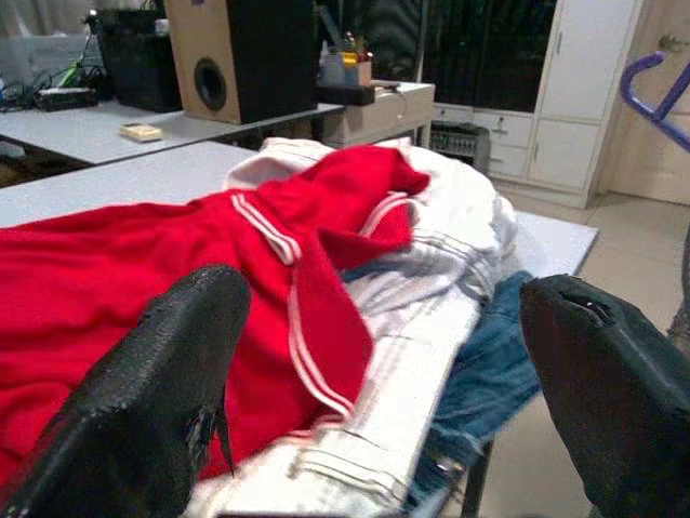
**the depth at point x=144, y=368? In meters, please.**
roughly 0.060m

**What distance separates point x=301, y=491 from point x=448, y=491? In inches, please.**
roughly 3.2in

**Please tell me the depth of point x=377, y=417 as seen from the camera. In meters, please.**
roughly 0.214m

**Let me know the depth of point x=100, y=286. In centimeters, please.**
roughly 27.2cm

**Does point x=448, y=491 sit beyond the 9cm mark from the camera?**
yes

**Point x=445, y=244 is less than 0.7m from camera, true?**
yes

